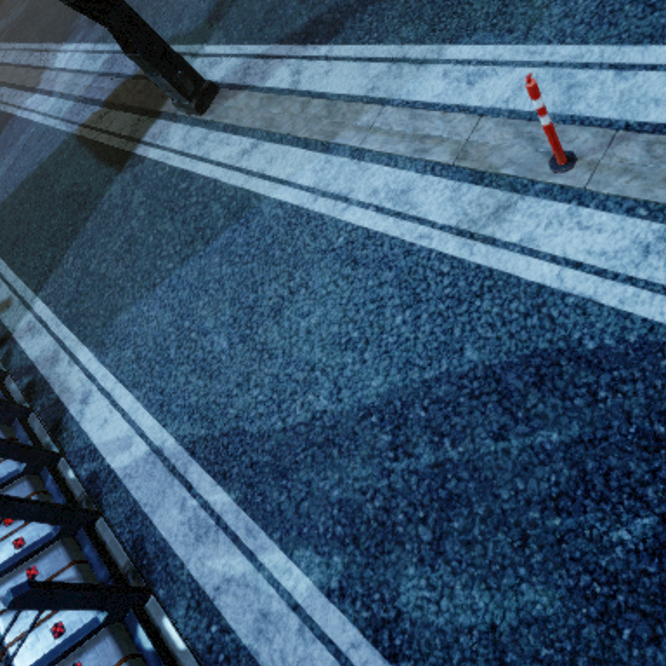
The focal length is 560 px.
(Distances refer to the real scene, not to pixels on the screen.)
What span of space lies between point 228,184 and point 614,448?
5.38 meters

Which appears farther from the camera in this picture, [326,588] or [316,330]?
[316,330]

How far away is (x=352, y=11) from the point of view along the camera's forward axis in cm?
702

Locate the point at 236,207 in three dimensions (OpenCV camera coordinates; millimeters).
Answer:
(-1198, -1576, 6748)

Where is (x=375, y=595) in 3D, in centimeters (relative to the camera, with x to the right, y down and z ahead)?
(29, 182, 403)

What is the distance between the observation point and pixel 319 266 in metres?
5.56

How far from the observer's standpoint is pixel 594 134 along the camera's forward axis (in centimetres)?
440

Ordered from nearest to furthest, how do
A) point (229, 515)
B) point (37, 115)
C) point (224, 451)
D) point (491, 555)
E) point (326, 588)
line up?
point (491, 555), point (326, 588), point (229, 515), point (224, 451), point (37, 115)

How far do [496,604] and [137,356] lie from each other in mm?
4779

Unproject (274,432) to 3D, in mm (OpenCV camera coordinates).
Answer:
(-531, 879, 5071)

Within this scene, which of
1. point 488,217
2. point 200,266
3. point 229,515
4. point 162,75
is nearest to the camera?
point 488,217

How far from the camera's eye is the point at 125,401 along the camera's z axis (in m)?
6.46

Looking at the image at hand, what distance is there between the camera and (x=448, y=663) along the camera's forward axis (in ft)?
11.9

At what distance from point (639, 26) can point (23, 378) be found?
8492 mm

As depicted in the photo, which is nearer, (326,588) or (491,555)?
(491,555)

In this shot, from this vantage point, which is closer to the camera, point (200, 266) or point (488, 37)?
point (488, 37)

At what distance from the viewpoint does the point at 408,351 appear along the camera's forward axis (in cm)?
462

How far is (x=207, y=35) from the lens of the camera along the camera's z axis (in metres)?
9.19

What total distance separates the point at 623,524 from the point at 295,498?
242cm

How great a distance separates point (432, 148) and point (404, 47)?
1702 millimetres

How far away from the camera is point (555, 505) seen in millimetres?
3610

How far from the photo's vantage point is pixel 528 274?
4286 millimetres

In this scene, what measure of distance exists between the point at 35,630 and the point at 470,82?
641cm
